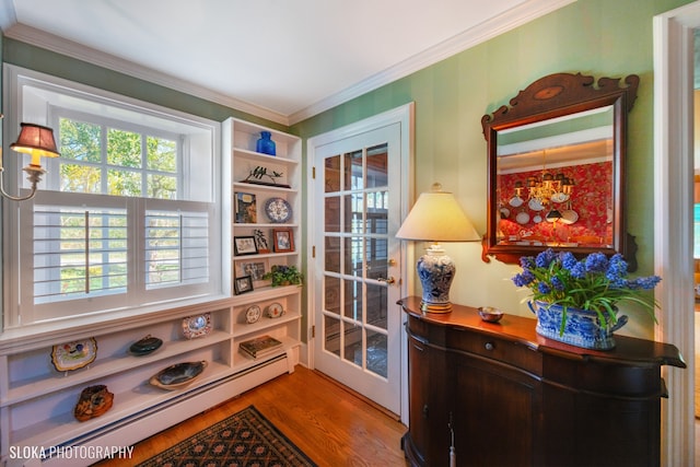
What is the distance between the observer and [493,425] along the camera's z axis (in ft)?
4.02

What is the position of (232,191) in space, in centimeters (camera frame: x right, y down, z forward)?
(-94, -33, 217)

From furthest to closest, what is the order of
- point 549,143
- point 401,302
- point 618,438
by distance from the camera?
point 401,302 → point 549,143 → point 618,438

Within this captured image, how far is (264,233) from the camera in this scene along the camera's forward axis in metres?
2.56

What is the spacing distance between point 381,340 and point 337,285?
569 mm

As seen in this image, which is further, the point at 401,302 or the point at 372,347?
the point at 372,347

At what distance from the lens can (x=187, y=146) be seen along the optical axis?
225 centimetres

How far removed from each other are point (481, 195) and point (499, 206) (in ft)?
0.39

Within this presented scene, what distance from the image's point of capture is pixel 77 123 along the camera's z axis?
179 cm

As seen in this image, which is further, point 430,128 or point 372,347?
point 372,347

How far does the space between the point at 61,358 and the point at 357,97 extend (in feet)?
8.26

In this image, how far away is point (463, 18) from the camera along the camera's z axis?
1.44 metres

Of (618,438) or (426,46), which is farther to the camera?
(426,46)

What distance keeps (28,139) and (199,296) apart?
1.37 m

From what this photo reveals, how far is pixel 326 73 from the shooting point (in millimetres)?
1947

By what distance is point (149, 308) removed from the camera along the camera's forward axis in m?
1.84

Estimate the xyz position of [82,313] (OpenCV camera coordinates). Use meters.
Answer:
(-1.65, 0.49, 1.69)

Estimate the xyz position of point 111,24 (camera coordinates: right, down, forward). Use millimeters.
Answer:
(-1284, -1123, 1467)

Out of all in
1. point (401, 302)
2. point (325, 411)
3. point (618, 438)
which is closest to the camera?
point (618, 438)

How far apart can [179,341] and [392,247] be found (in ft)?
5.58

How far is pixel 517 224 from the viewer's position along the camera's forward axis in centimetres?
141

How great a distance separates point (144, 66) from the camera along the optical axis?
1853 mm

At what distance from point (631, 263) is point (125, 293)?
9.15ft
